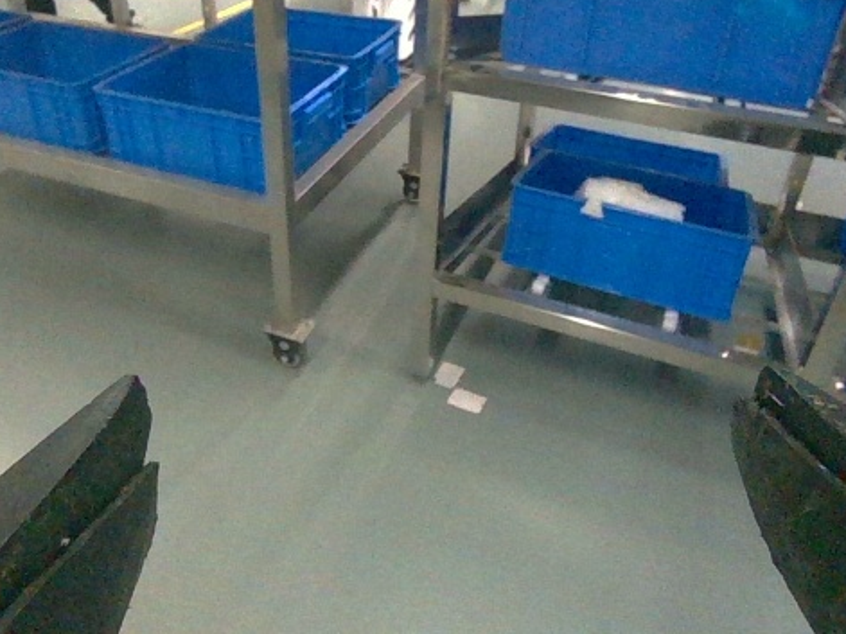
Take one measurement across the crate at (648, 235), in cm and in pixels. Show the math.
Physical size ~ 41.2 cm
Edge pixels: (512, 202), (746, 260)
Apparent size = sqrt((746 - 512)**2 + (260 - 202)**2) = 241 px
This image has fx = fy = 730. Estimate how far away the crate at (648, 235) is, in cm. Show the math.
Distance from the camera = focal length * physical size / apparent size = 730 * 41.2 / 241 = 124.8 cm
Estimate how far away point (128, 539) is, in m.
0.093
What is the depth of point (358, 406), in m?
1.461
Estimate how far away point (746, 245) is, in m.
1.216
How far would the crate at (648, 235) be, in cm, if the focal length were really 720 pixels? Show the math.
Distance from the camera = focal length * physical size / apparent size = 720 * 41.2 / 241 = 123.1 cm
